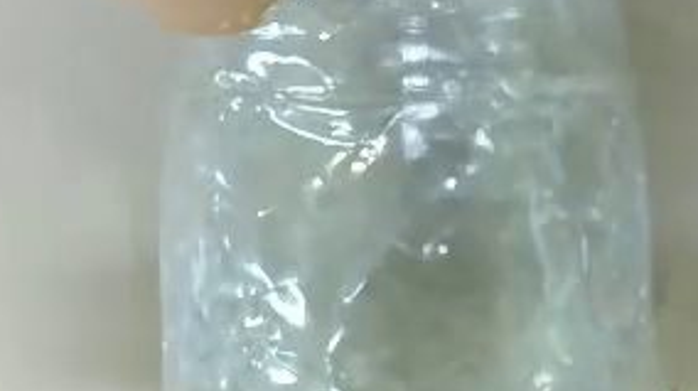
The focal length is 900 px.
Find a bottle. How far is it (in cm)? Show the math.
Location: (406, 306)
Endpoints: (161, 338), (657, 342)
Size in the image = sqrt((657 - 161)^2 + (342 - 338)^2) = 496 px
Physical size: about 8.8 cm
Depth = focal length * physical size / size in the image = 900 * 8.8 / 496 = 16.0 cm
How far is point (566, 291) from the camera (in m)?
0.146
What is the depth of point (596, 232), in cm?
14.7
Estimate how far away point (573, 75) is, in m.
0.143
